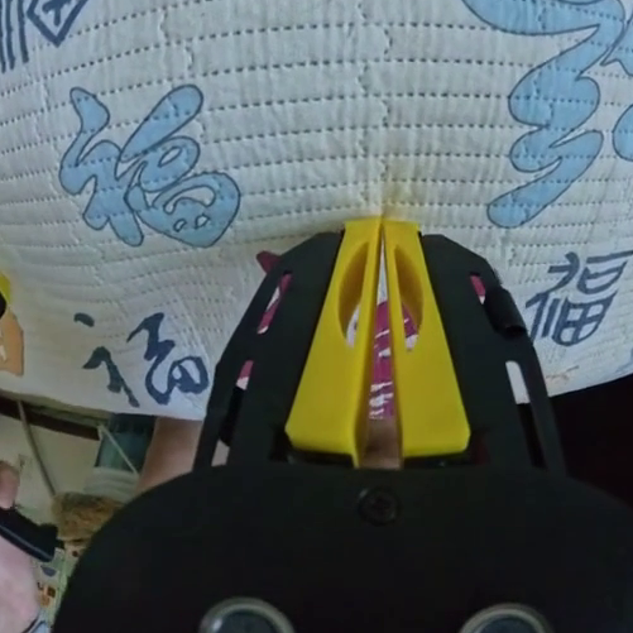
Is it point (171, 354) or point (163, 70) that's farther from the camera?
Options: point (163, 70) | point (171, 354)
point (171, 354)
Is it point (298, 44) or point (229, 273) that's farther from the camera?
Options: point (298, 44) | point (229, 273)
point (229, 273)
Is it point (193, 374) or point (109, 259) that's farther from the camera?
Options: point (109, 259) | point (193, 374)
point (193, 374)
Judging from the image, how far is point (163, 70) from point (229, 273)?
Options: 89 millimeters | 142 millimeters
89 millimeters
